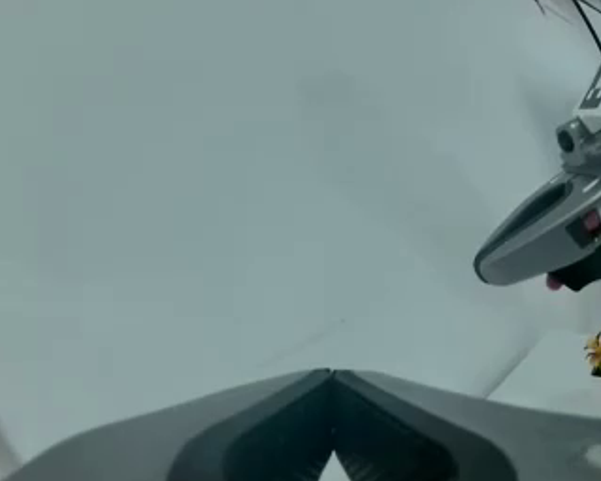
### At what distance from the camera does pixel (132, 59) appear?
39.0 centimeters

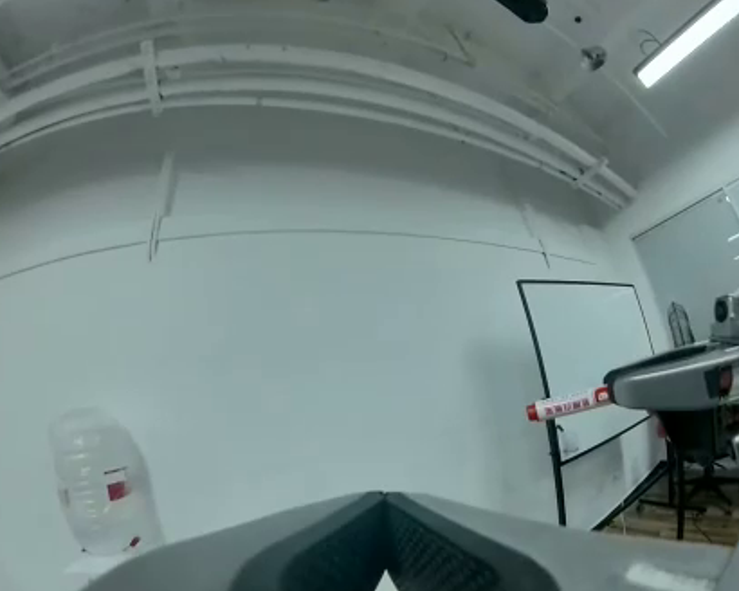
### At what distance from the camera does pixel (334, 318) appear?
119.5 centimeters

